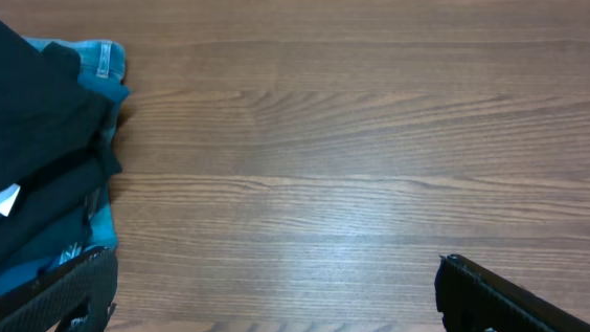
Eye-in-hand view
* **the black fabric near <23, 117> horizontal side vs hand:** left
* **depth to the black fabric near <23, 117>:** 0.302 m
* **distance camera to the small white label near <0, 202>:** 0.278 m
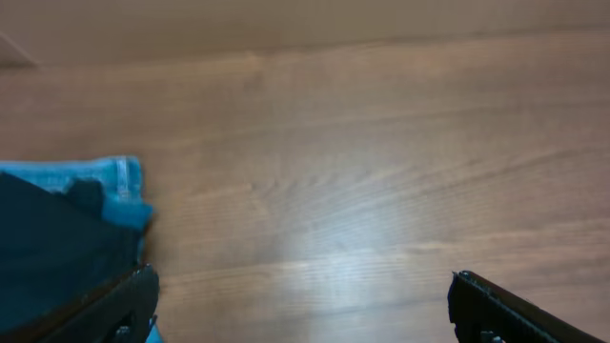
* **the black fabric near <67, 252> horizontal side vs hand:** left
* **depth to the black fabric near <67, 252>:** 0.310 m
